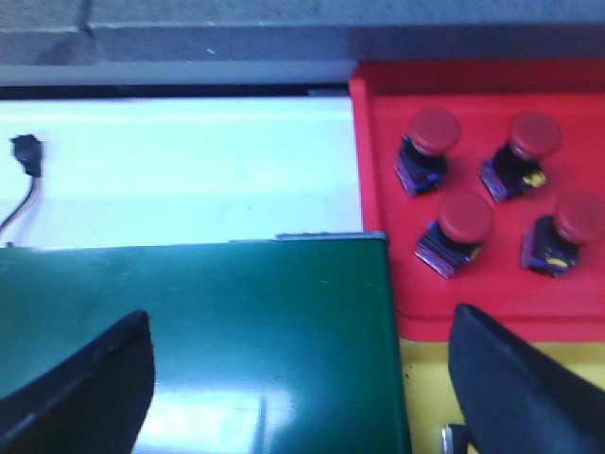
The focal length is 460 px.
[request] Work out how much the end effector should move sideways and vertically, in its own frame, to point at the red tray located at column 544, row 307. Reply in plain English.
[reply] It's 18.6 cm to the right and 12.4 cm down in the gripper's frame.
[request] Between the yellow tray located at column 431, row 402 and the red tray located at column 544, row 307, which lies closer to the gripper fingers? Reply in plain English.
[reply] The answer is the yellow tray.
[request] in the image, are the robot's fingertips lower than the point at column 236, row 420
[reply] No.
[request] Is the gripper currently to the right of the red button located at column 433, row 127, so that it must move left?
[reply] no
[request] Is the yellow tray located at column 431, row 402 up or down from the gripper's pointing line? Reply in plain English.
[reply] Move the gripper down.
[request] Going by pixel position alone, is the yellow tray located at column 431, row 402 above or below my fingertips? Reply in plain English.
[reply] The yellow tray located at column 431, row 402 appears below the fingertips in the image.
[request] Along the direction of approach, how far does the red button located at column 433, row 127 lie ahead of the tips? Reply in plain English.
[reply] Approx. 24.9 cm.
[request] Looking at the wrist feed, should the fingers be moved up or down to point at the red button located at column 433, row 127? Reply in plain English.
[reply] Up in the wrist-cam view.
